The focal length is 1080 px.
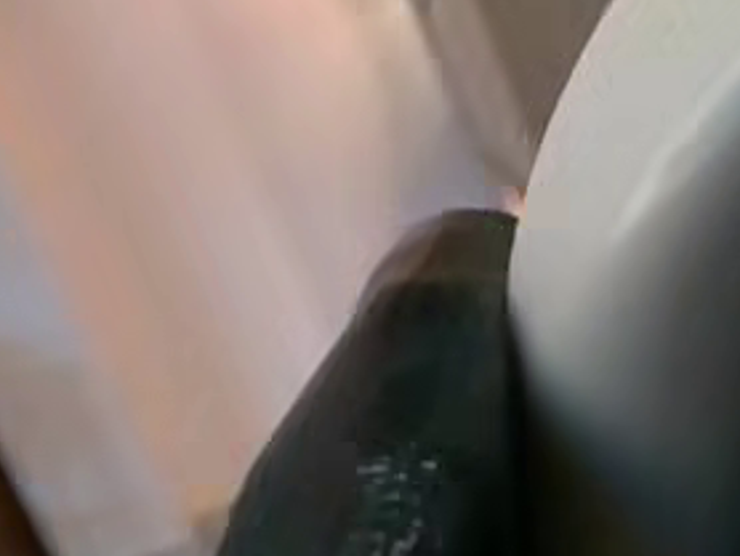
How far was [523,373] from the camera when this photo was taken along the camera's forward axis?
72mm

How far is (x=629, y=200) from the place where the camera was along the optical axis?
0.204 ft

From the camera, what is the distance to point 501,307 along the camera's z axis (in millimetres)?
74

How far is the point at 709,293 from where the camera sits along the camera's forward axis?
2.41 inches

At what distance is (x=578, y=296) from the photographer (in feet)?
0.217
